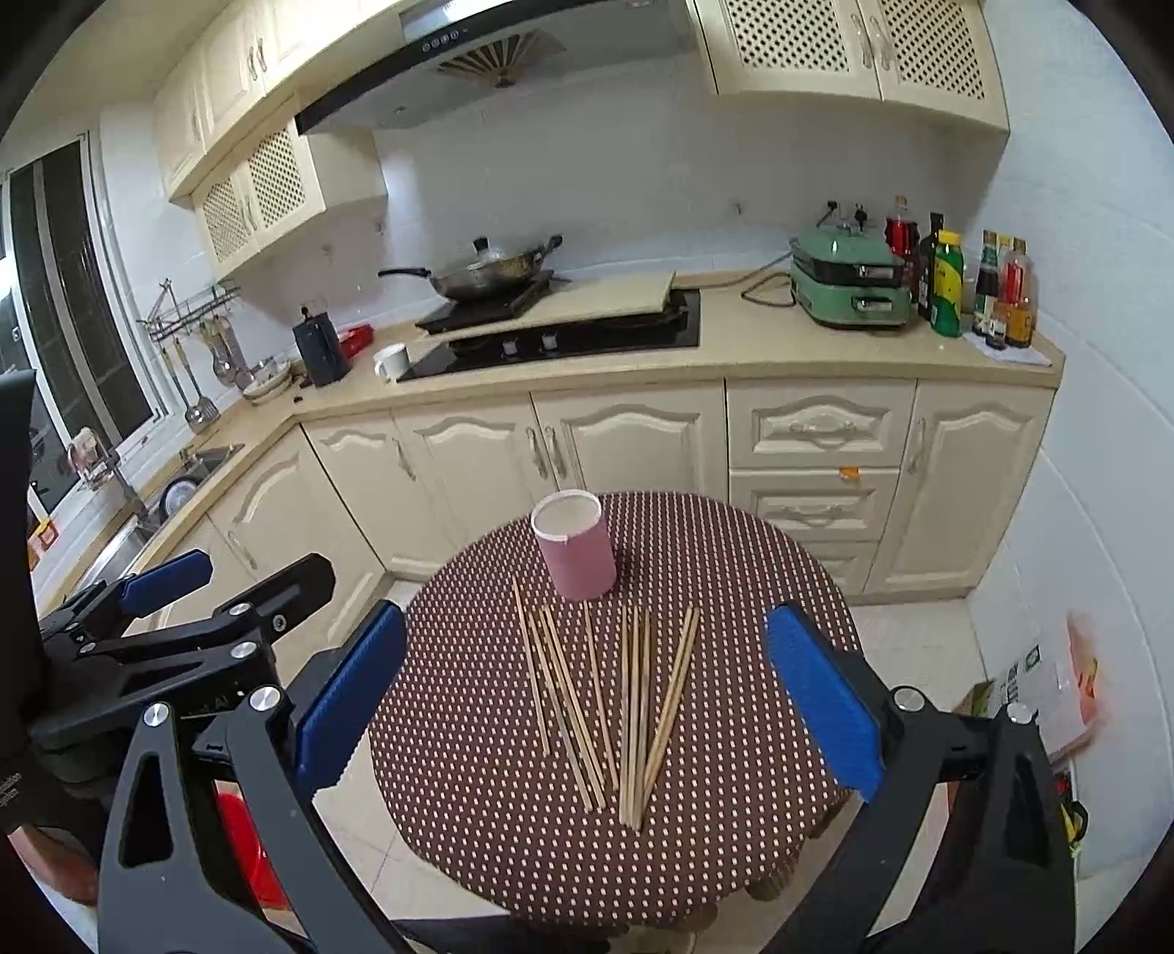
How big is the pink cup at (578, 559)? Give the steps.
Real size ≈ 13.0 cm
Edge pixels: (559, 492), (589, 598)
Size in the image = √((589 − 559)² + (598 − 492)²) = 110 px
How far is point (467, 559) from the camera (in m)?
0.634
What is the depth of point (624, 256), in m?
1.231
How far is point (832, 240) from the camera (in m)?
0.760
